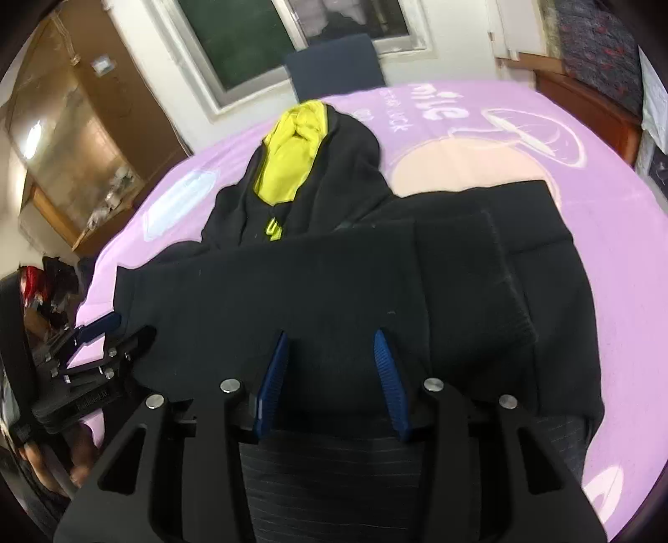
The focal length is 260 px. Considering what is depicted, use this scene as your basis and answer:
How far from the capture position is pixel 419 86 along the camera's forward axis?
0.349m

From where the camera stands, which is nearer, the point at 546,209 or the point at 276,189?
the point at 546,209

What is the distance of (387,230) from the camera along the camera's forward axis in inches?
5.37

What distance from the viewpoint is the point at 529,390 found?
74 mm

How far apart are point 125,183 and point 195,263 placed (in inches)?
60.35

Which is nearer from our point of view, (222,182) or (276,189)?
(276,189)

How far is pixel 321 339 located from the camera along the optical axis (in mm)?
119

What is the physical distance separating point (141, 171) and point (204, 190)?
0.953 metres

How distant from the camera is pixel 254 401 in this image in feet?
0.225

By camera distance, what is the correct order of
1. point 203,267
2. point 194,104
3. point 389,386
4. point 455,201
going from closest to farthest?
point 389,386, point 455,201, point 203,267, point 194,104

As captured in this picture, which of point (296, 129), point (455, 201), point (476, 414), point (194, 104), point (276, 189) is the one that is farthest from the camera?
point (194, 104)

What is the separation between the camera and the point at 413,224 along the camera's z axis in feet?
0.440

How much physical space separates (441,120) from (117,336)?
1.382 ft

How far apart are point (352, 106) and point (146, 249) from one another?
15.26 inches

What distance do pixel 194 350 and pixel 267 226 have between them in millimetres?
106

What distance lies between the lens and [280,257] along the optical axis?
0.508 ft

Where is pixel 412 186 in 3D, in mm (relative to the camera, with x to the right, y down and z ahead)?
(63, -68, 191)

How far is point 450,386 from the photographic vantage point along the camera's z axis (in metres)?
0.072

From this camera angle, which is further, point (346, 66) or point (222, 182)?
point (346, 66)

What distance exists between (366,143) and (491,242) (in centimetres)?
16.1

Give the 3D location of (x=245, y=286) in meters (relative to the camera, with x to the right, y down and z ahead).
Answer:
(-0.055, 0.009, 0.153)

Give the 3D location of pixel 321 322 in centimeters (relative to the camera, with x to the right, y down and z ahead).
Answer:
(-0.6, 2.5, 12.4)

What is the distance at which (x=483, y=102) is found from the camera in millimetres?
262
